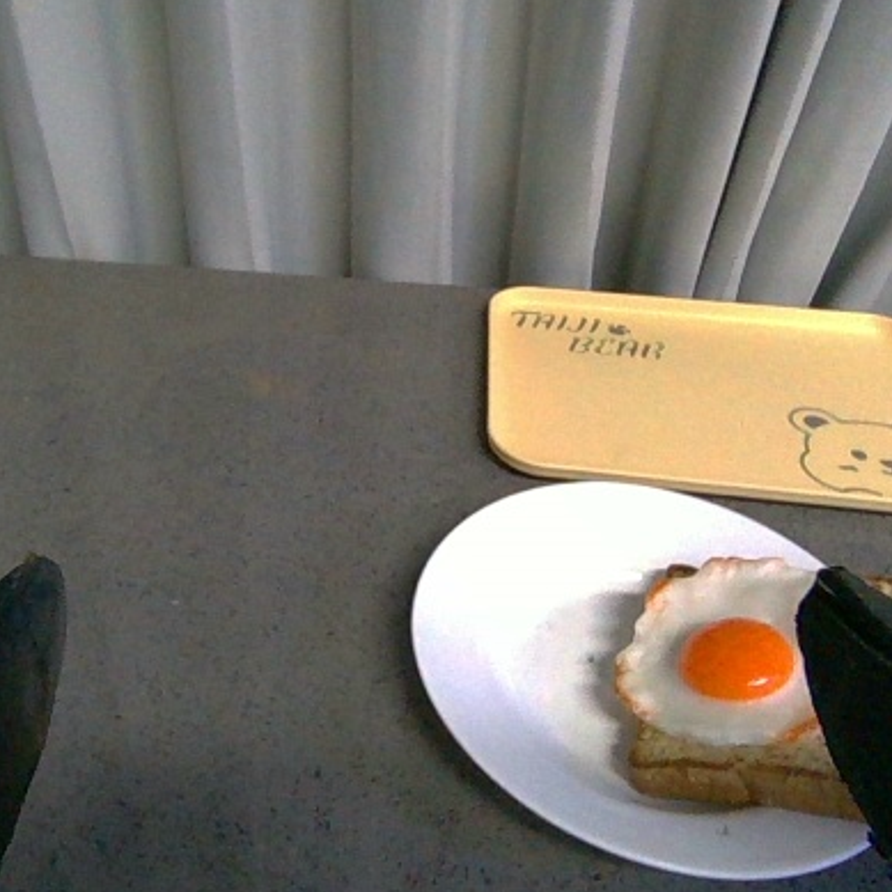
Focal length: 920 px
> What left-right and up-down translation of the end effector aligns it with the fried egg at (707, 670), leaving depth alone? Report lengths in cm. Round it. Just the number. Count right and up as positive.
[13, -20]
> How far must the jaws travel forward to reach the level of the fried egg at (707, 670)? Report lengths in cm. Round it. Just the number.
18
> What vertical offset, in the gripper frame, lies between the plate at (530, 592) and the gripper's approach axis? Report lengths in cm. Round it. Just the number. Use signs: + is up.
-22
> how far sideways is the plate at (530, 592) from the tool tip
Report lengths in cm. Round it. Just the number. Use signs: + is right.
8
